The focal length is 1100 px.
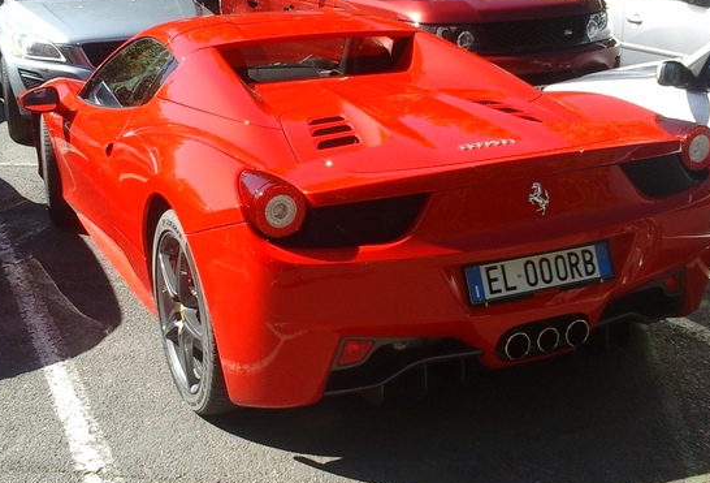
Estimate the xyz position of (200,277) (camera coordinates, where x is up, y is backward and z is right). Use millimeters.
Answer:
(-118, -3575, -500)

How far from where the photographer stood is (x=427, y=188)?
11.0 feet

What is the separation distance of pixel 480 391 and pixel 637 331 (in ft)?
2.96

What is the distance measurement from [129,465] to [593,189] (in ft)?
5.86

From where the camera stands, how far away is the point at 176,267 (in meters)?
4.00

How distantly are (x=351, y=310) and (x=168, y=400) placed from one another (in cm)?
119

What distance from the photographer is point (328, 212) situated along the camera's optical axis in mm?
3318

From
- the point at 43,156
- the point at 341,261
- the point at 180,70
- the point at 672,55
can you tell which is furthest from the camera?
the point at 672,55

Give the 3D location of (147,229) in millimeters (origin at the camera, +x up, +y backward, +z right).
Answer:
(45, -4225, -796)

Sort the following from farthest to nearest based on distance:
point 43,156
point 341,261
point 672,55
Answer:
1. point 672,55
2. point 43,156
3. point 341,261

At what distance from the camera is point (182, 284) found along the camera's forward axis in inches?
156

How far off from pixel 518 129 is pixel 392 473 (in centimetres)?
122

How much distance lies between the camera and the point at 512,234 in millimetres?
3431

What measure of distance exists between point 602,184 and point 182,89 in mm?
1687

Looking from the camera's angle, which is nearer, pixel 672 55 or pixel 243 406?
pixel 243 406

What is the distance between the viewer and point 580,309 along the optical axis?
358 cm

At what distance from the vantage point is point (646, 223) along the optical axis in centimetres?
363

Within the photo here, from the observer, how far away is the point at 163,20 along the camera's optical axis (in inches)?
343

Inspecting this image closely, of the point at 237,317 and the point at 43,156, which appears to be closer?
the point at 237,317

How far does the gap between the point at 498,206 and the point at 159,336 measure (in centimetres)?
201

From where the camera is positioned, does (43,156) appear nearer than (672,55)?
Yes

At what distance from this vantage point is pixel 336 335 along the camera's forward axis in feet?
10.9

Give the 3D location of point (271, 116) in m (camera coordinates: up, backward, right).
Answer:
(0.44, -3.91, -0.30)
